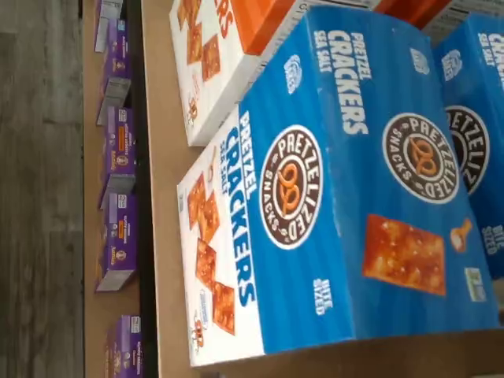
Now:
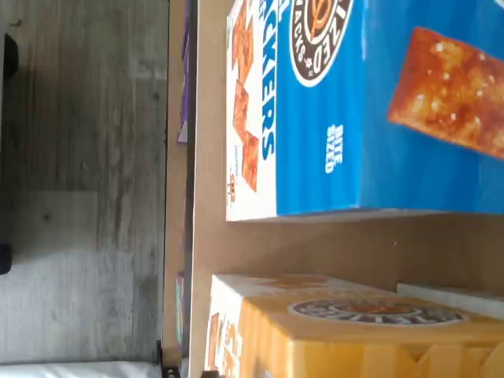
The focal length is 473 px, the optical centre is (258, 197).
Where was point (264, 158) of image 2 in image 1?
[243, 305]
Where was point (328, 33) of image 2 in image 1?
[300, 213]
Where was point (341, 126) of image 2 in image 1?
[327, 280]
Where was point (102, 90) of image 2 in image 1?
[13, 246]
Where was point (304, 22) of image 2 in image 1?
[274, 203]
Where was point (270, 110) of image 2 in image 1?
[246, 265]
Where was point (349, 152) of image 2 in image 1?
[338, 298]
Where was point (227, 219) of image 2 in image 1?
[193, 364]
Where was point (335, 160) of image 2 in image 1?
[325, 304]
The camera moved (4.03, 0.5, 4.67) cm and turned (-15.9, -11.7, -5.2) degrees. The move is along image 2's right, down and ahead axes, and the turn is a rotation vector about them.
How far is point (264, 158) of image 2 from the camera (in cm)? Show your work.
Match in image 1: (243, 305)
Lens distortion: small
Corrected for the turn = (243, 305) rotated by (15.9, 11.7, 5.2) degrees = (336, 175)
Disparity in x = 336 - 264 = 72 px
Pixels from centre = 336 - 258 = 78 px
Depth = (focal length * move right - pixels from centre * move ahead) / disparity = (473 * 4.03 - 78 * 4.67) / 72 = (1906.19 - 364.26) / 72 = 1541.93 / 72 = 21.4 cm
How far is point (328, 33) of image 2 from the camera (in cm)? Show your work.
Match in image 1: (300, 213)
Lens distortion: small
Corrected for the turn = (300, 213) rotated by (15.9, 11.7, 5.2) degrees = (408, 86)
Disparity in x = 408 - 328 = 80 px
Pixels from centre = 408 - 258 = 150 px
Depth = (focal length * move right - pixels from centre * move ahead) / disparity = (473 * 4.03 - 150 * 4.67) / 80 = (1906.19 - 700.5) / 80 = 1205.69 / 80 = 15.1 cm
